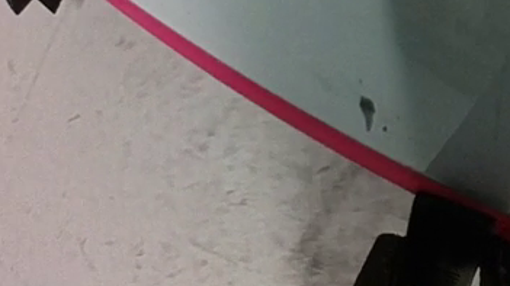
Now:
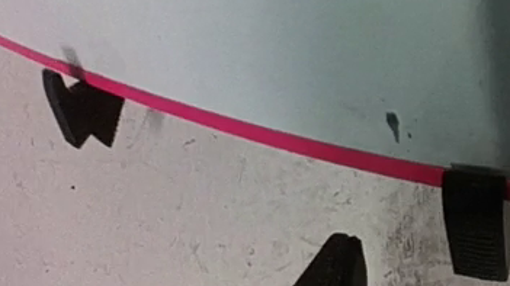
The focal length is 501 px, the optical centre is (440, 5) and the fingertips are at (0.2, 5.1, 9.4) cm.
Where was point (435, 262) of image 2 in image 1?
[344, 282]
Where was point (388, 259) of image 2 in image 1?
[291, 275]
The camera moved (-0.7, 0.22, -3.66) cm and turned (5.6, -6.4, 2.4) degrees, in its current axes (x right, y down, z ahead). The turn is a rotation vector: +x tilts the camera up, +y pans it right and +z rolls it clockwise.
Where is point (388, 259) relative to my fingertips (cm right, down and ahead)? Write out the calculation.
In image 1: (291, 275)
Lens distortion: too large to triangulate
Depth ≈ 15.2 cm
Right of the camera ≈ -1.7 cm
Down from the camera ≈ 8.5 cm
Offset = (right, down, depth) - fingertips = (-1.7, 8.5, 15.2) - (0.2, 5.1, 9.4) = (-1.9, 3.4, 5.8) cm
Is that point where the fingertips would close? no
